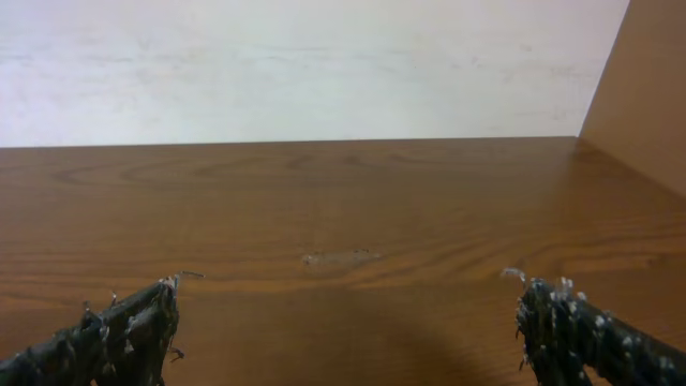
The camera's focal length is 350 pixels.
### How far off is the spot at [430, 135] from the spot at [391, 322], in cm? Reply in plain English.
That's roughly 43.8 centimetres.

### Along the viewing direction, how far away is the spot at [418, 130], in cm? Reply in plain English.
Around 64.6 centimetres.

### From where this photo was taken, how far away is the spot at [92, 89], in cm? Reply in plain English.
54.6 centimetres or so.

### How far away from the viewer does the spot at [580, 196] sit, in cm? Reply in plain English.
It's about 48.9 centimetres away.

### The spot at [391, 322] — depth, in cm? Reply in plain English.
It's roughly 29.7 centimetres from the lens.

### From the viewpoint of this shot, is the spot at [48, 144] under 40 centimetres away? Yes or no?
No

